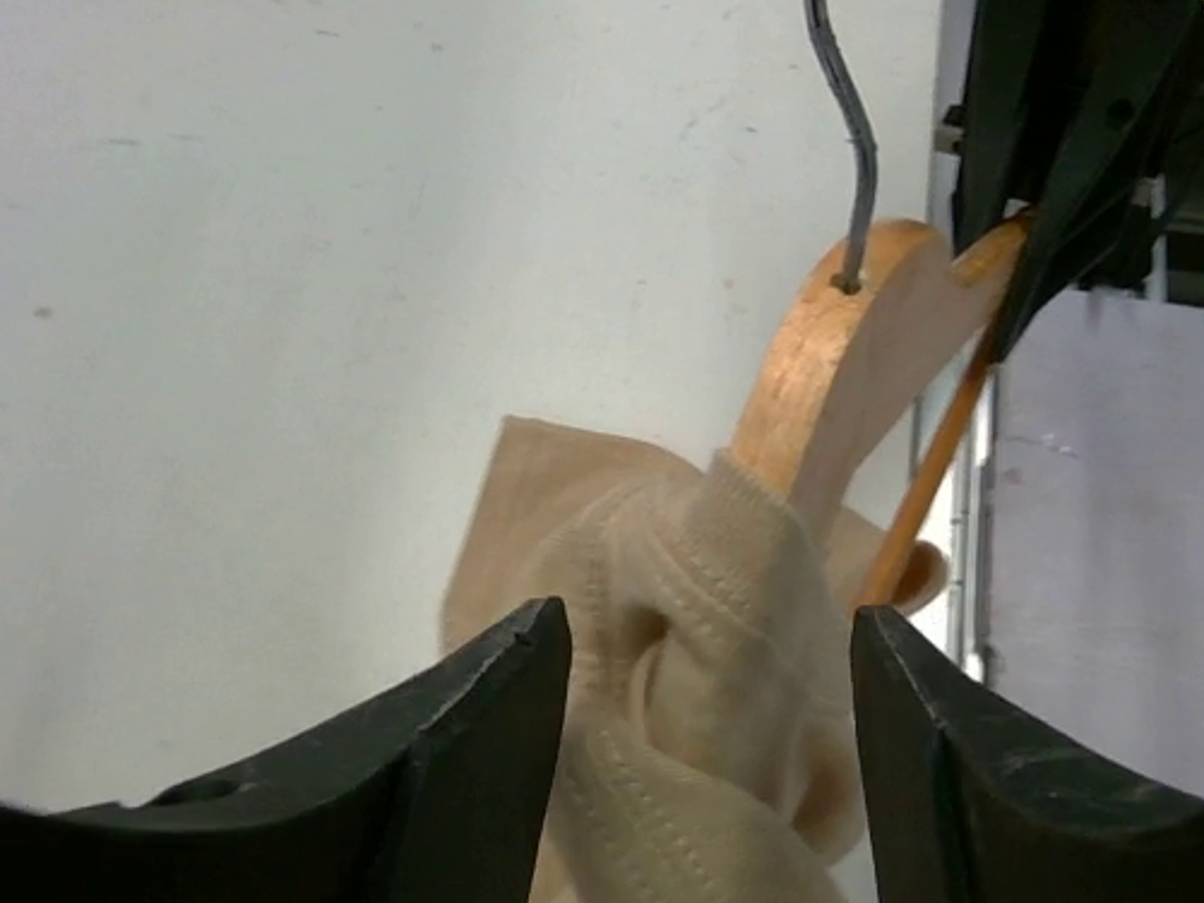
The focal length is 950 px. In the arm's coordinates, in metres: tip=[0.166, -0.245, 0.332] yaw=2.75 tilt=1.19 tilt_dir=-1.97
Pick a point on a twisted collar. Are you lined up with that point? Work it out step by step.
Twisted collar: pixel (676, 728)
Spot straight below the gripper: (707, 624)
Gap right in the image ≈ -0.006 m
Gap up in the image ≈ -0.015 m
Image right, in the arm's axes = (cos(yaw), sin(yaw)) = (cos(2.75), sin(2.75)) = (-0.924, 0.382)
Image up, in the arm's axes = (-sin(yaw), cos(yaw)) = (-0.382, -0.924)
Move = gap right × image right + gap up × image up = -0.006 × (-0.924, 0.382) + (-0.015) × (-0.382, -0.924) = (0.011, 0.012) m
New position = tip + move = (0.166, -0.245) + (0.011, 0.012) = (0.177, -0.233) m
Length of the move = √(0.011² + 0.012²) = 0.016 m
Lined up (within 0.02 m)? 0.016 < 0.02, so yes
